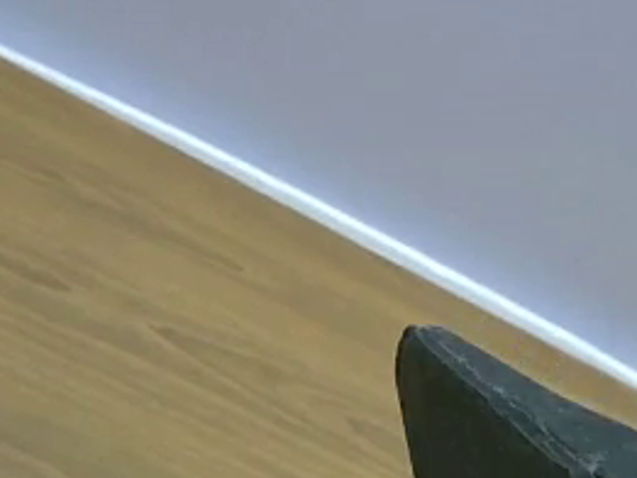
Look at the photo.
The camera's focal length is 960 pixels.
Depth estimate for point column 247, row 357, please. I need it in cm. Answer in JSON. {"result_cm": 54.7}
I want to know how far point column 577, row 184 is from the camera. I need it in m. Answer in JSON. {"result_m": 0.619}
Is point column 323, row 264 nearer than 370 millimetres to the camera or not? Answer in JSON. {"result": false}
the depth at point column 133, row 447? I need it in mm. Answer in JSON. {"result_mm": 476}
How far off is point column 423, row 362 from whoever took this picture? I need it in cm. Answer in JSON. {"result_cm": 14.3}
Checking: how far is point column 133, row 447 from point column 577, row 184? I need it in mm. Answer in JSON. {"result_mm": 321}
